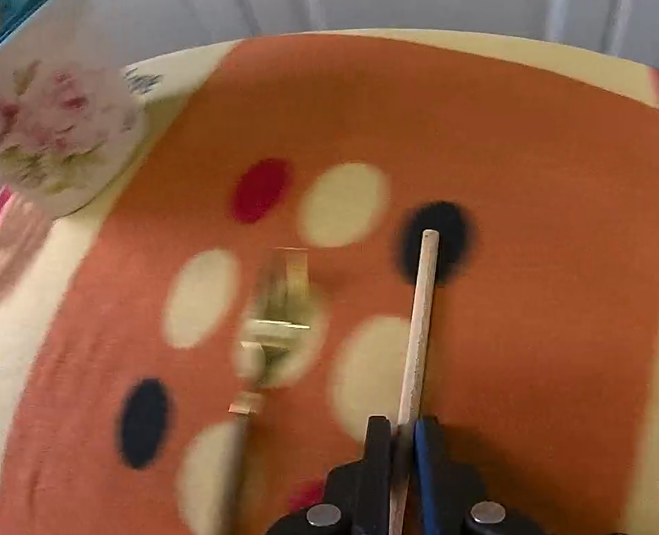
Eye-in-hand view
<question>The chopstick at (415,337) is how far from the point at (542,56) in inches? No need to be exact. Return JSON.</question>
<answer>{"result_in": 7}</answer>
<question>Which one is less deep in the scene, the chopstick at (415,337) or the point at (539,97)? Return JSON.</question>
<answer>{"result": "chopstick at (415,337)"}</answer>
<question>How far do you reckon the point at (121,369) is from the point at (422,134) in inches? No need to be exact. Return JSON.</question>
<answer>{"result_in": 6}</answer>
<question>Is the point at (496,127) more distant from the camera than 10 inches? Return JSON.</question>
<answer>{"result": false}</answer>
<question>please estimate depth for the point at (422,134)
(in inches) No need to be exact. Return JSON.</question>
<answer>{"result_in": 7}</answer>
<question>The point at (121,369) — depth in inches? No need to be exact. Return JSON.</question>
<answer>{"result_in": 6}</answer>
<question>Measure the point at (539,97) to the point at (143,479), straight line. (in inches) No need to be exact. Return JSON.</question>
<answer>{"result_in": 9}</answer>
